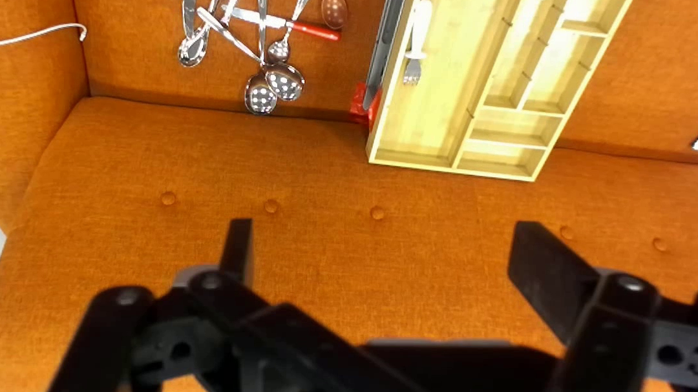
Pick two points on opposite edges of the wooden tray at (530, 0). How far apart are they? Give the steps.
Actual size ≈ 30.3 cm
Opposite edges: (399, 24), (592, 72)
Size in pixels = sqrt((592 - 399)^2 + (72 - 24)^2) = 199 px
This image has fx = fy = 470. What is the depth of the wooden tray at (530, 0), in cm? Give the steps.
Distance from the camera = focal length * actual size / size in pixels = 470 * 30.3 / 199 = 71.6 cm
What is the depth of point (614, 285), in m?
0.12
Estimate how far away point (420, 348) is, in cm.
9.5
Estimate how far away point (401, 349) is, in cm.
9.6
